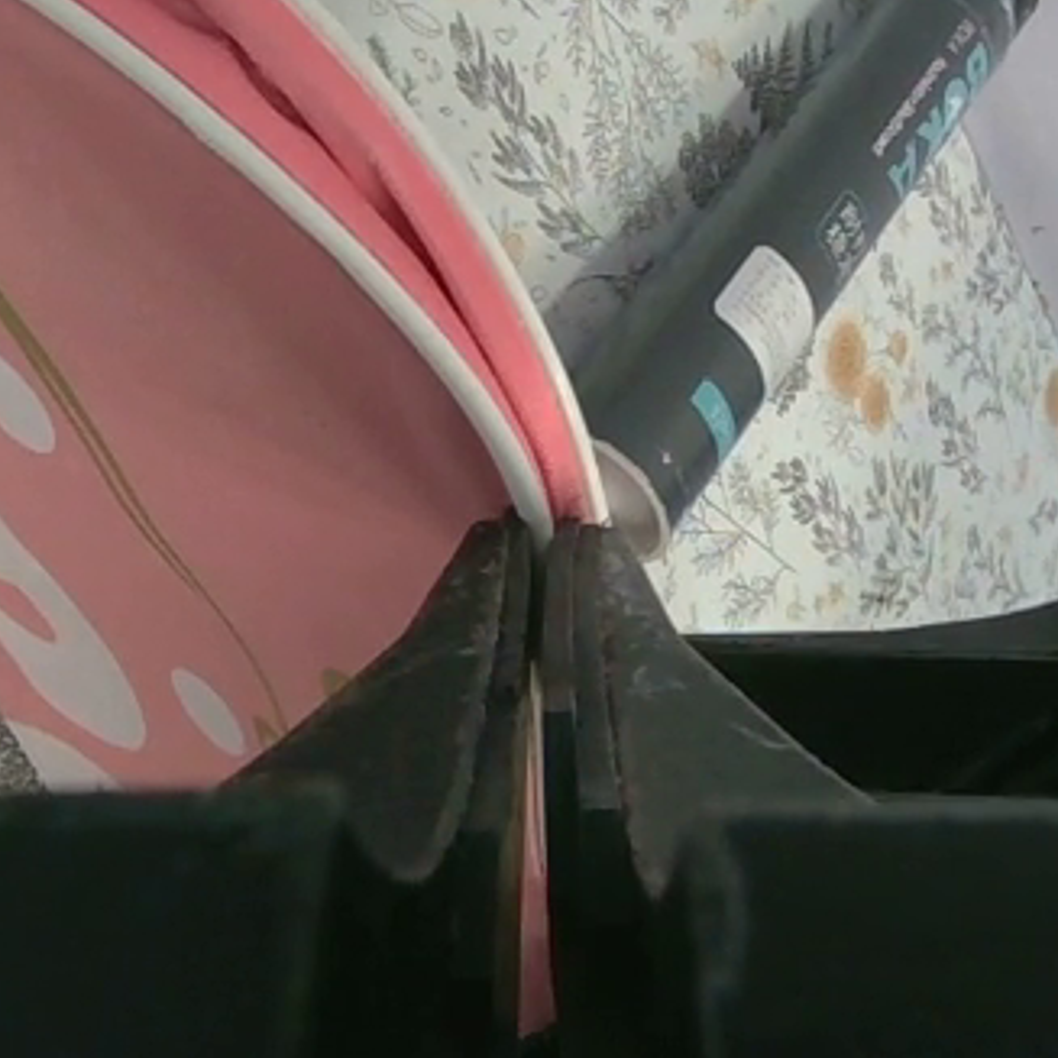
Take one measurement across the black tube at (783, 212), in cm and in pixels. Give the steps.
Actual span ~ 6.2 cm
Edge pixels: (736, 176), (857, 268)
Span in pixels = sqrt((857 - 736)**2 + (268 - 176)**2) = 152 px
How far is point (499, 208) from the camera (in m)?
0.498
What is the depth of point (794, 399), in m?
0.664
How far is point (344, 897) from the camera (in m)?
0.038
